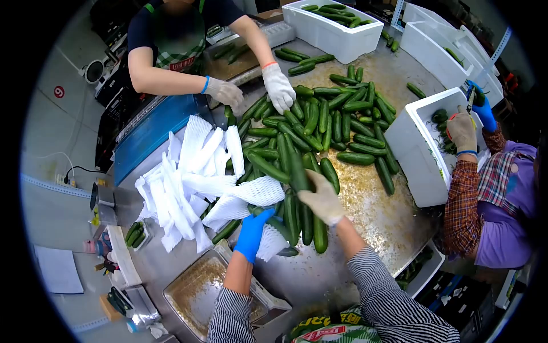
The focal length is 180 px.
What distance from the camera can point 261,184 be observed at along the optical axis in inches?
19.51

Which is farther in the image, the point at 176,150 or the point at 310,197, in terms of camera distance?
the point at 176,150

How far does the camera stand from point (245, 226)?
0.38 m

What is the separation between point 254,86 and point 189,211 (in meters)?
0.55

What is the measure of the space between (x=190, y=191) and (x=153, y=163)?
20.8 centimetres

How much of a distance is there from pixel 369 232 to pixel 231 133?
53.8 centimetres

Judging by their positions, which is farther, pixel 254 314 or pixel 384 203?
pixel 384 203

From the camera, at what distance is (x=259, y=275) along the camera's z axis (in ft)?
1.62

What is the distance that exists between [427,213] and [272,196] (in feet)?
1.84

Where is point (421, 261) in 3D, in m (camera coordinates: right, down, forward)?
(0.717, 0.463, 0.624)

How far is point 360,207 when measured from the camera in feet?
1.66

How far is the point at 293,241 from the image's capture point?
0.46m

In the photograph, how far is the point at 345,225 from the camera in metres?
0.35

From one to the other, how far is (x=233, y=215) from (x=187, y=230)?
167 millimetres

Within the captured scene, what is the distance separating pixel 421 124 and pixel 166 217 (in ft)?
2.66

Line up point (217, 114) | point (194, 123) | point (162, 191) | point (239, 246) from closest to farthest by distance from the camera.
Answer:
point (239, 246)
point (194, 123)
point (162, 191)
point (217, 114)

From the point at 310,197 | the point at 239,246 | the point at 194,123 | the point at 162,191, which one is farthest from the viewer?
the point at 162,191

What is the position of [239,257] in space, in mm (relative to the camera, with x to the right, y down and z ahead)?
(-95, 171, 319)

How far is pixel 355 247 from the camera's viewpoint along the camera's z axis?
1.113 ft

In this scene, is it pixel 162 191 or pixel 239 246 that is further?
pixel 162 191

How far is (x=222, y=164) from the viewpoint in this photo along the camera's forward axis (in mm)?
518

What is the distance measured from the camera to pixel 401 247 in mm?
454

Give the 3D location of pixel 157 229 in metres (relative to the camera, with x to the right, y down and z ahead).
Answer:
(-0.581, 0.255, 0.606)
